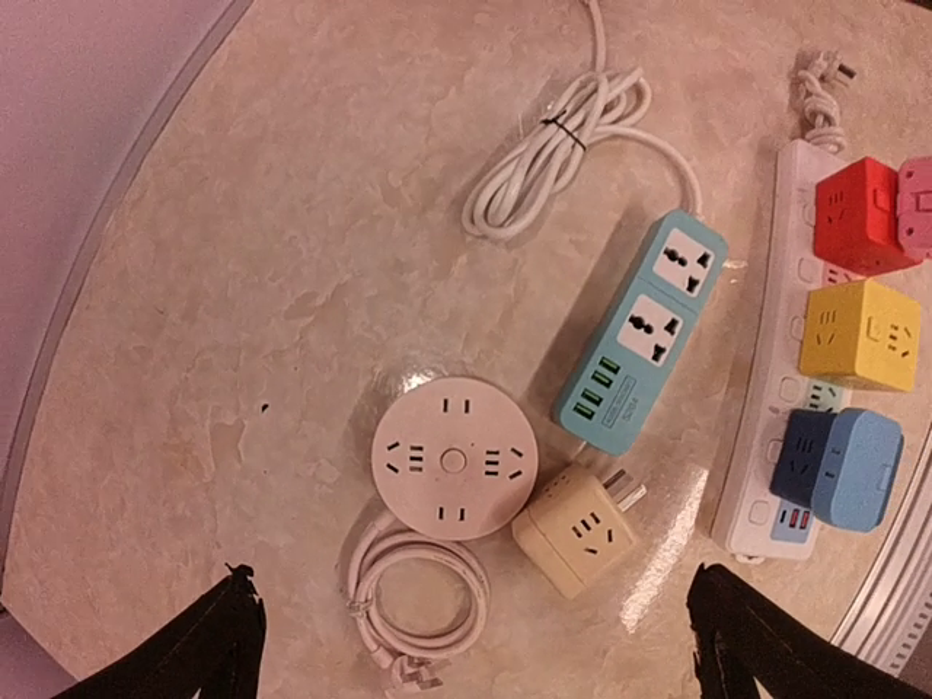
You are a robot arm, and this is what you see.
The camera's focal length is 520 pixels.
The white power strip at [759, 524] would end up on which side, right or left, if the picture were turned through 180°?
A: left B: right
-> A: left
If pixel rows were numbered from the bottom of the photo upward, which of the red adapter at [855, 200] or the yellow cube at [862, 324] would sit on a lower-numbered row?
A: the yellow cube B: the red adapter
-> A: the yellow cube
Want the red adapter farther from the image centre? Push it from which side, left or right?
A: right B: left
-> B: left
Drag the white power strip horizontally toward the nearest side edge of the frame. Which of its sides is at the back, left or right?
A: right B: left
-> B: left
